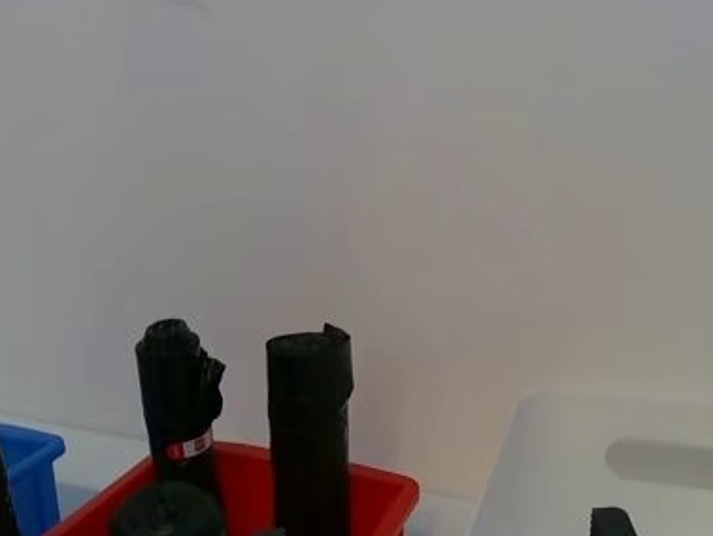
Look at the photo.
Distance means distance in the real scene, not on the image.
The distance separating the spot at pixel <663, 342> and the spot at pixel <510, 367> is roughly ten centimetres.
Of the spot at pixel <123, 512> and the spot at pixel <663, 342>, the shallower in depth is the spot at pixel <123, 512>.
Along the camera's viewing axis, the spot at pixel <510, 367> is fifty-one centimetres out.
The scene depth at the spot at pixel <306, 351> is forty-one centimetres.
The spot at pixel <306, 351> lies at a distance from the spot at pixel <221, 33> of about twenty-five centimetres.
